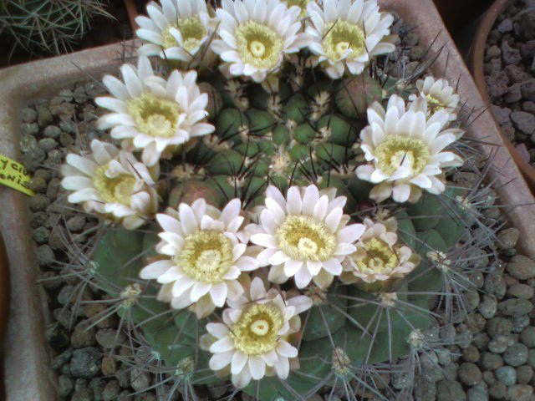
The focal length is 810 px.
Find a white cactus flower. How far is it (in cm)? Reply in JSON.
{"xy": [154, 110], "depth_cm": 29.2}
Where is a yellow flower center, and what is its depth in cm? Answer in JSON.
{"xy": [305, 239], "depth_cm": 27.2}
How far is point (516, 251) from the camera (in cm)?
43.3
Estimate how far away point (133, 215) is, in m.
0.284
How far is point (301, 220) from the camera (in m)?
0.276
